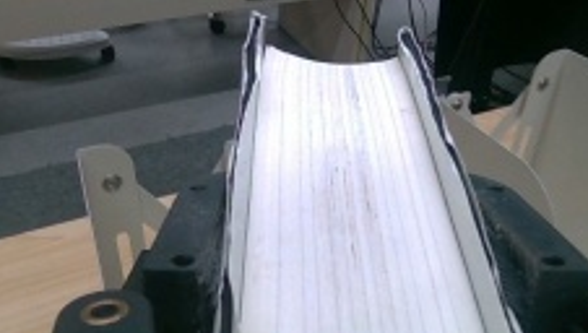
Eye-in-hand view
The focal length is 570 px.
Guess how far the spot at pixel (441, 180) is from the lens. (in cm) Answer in JSON.
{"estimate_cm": 10.4}
The book at (352, 290): less than 5 centimetres from camera? Answer in JSON.
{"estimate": false}
Based on this photo, what's the distance between the spot at pixel (563, 81) and the spot at pixel (251, 297), in cm? Answer in JSON.
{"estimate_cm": 34.8}
